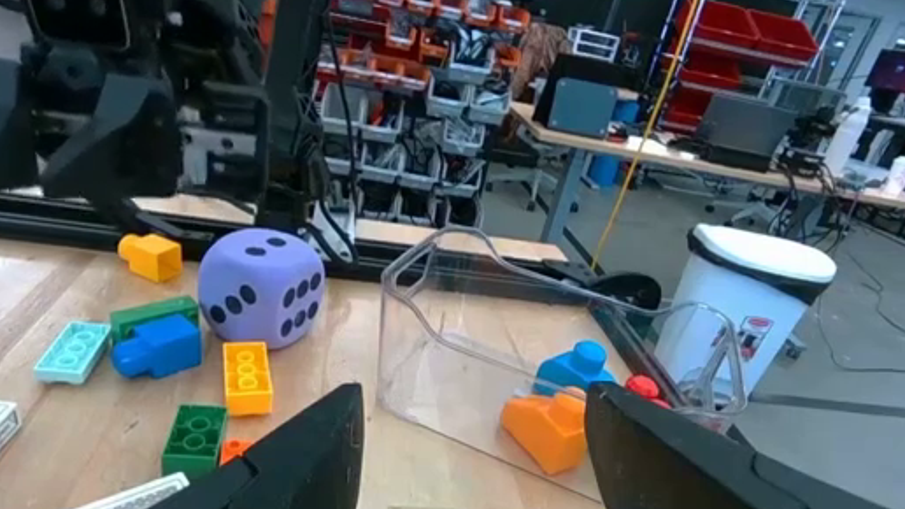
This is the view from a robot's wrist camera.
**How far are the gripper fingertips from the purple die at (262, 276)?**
0.364 m

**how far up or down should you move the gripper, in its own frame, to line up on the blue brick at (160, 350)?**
0.121 m down

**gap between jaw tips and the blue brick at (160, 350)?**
0.367 m

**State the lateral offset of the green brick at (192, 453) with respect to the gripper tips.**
0.150 m to the left

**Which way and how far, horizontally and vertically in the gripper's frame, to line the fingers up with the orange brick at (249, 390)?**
0.132 m to the left, 0.142 m down

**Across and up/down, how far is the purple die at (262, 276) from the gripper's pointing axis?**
0.135 m to the left, 0.079 m down

